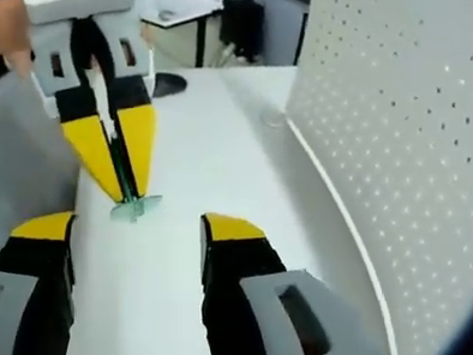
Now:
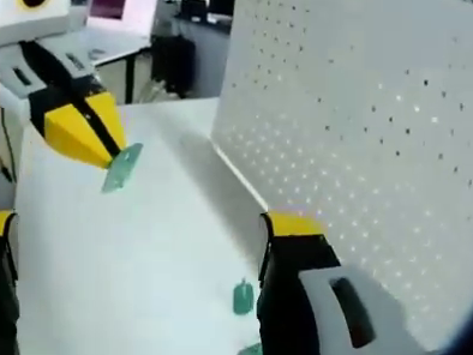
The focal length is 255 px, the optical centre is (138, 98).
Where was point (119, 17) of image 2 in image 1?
out of view
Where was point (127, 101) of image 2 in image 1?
[198, 64]
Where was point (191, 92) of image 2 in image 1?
[259, 57]
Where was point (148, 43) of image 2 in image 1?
[220, 5]
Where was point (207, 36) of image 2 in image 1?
[276, 0]
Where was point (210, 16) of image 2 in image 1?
out of view
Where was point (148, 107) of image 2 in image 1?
[220, 73]
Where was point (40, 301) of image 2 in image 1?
[94, 276]
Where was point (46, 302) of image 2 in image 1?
[100, 277]
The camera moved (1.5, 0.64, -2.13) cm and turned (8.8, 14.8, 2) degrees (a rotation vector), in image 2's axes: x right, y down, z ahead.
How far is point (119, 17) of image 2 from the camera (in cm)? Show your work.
Match in image 1: out of view, so can't triangulate
Estimated depth ≈ 88.6 cm
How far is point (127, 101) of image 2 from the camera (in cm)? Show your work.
Match in image 1: (198, 64)
Lens distortion: small
Without the rotation = (198, 64) rotated by (-8.8, -14.8, -2) degrees = (130, 103)
Disparity in x = 130 - 127 = 3 px, too small to triangulate
Estimated depth ≈ 105.9 cm
